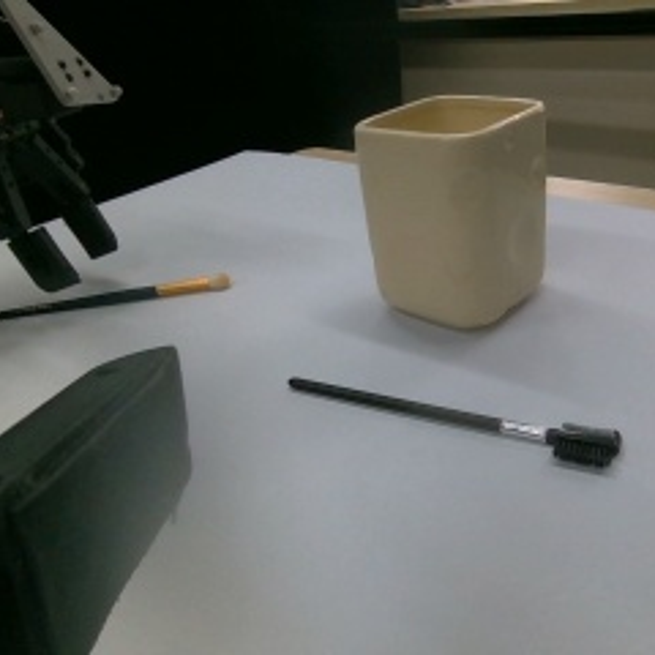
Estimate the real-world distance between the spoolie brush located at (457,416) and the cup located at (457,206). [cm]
My estimate is 10.0 cm.
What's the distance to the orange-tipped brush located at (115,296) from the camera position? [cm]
Somewhere near 40.9 cm.
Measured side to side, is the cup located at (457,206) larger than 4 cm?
yep
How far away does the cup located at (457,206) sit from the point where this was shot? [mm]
Close to 286 mm.
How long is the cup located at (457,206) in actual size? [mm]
I'd guess 136 mm.
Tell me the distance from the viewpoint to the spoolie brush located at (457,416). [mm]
Looks like 268 mm.
